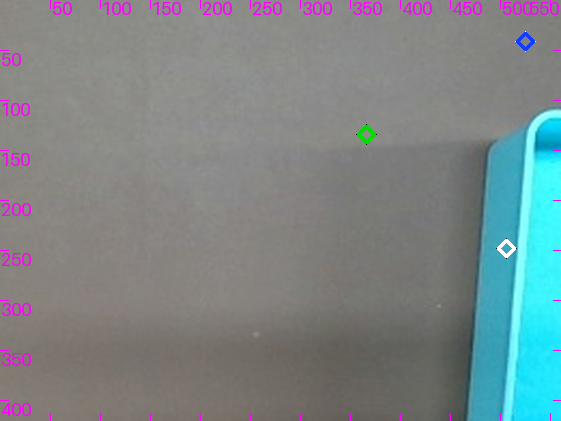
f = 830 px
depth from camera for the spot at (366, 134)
562 millimetres

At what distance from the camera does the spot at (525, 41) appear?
567 millimetres

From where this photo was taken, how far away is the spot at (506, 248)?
500 millimetres

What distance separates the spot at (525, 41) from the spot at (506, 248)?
149 millimetres

